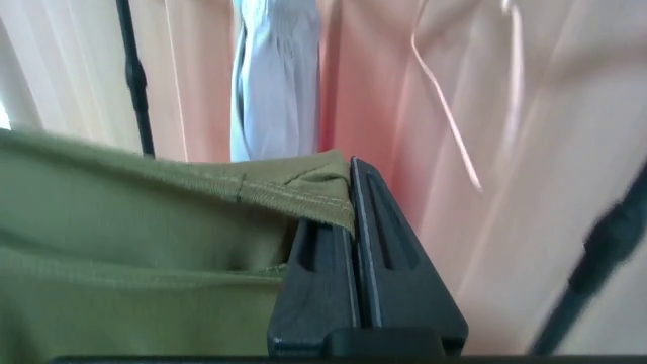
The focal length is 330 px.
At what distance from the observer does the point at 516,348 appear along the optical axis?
59.2 centimetres

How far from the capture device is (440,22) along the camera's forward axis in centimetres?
39.2

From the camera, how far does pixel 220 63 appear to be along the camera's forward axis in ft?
1.993

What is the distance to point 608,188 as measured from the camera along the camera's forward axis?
0.399m

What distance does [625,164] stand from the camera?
1.248 feet
